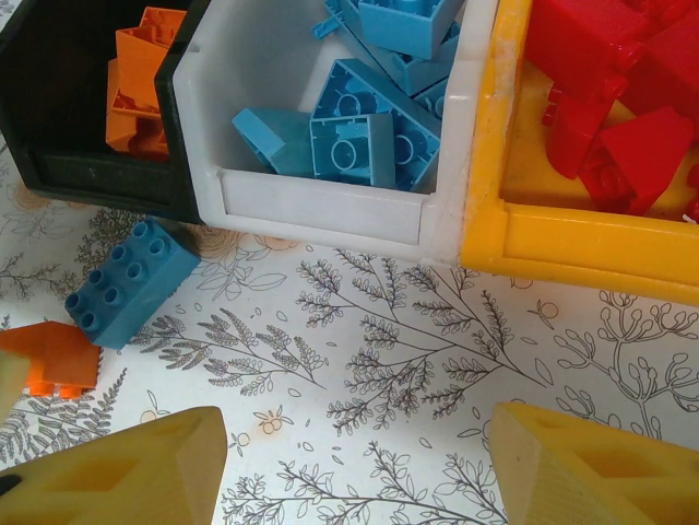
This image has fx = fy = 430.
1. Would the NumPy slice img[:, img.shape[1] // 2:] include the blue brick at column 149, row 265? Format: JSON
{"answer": "no"}
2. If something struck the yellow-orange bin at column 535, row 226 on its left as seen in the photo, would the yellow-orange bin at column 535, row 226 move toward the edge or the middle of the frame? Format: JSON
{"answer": "the edge"}
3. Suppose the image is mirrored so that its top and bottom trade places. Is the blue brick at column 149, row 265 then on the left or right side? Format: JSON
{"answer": "left"}
